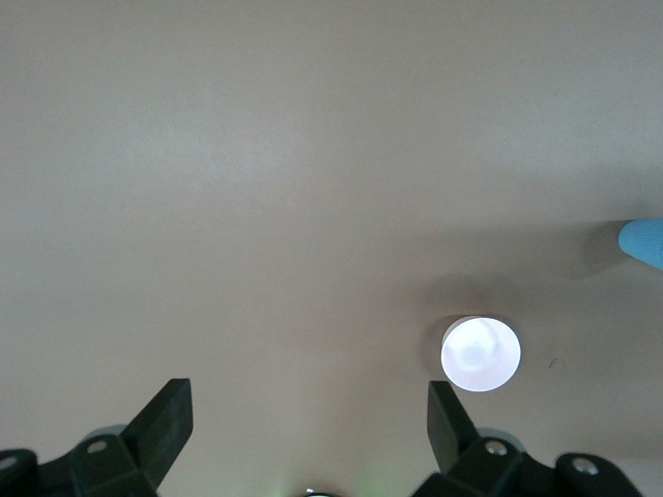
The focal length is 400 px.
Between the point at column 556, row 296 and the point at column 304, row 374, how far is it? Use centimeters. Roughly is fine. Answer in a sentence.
The Euclidean distance from the point at column 304, row 374 to the point at column 556, row 296 measures 42 cm.
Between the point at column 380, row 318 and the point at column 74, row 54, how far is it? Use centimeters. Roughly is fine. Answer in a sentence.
The Euclidean distance from the point at column 74, row 54 to the point at column 380, row 318 measures 60 cm.
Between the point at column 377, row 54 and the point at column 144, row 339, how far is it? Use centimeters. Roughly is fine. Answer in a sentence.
The Euclidean distance from the point at column 144, row 339 to the point at column 377, row 54 measures 57 cm.
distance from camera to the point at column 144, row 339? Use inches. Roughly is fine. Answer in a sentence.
The camera sees the point at column 144, row 339 at a depth of 26 in.
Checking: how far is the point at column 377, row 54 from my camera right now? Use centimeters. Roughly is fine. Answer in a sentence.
The distance from the camera to the point at column 377, row 54 is 57 cm.
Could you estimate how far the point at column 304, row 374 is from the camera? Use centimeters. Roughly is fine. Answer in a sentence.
The distance between the lens and the point at column 304, row 374 is 66 cm.
